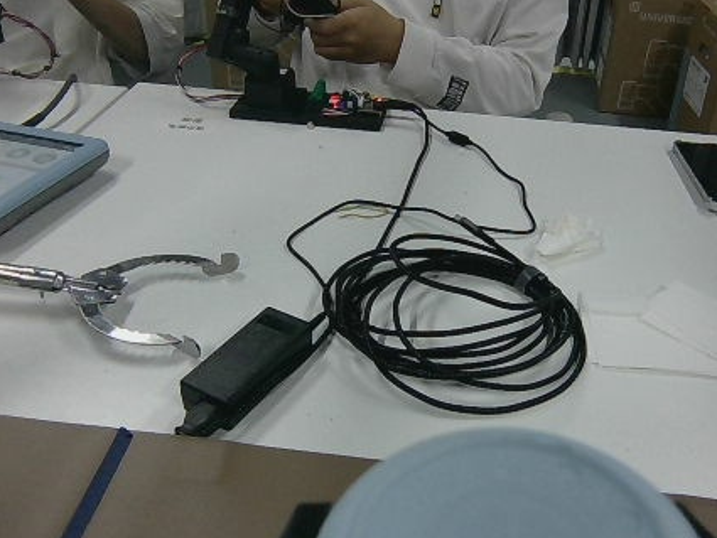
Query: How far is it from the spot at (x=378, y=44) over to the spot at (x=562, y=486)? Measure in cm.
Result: About 109.6 centimeters.
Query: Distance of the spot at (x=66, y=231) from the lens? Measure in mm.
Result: About 802 millimeters.
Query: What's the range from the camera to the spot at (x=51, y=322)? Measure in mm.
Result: About 685 millimeters.
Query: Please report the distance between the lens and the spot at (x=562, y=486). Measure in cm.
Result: About 12.2 centimeters.
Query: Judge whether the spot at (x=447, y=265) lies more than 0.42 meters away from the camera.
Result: Yes.
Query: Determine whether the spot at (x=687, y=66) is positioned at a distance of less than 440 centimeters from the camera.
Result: Yes.
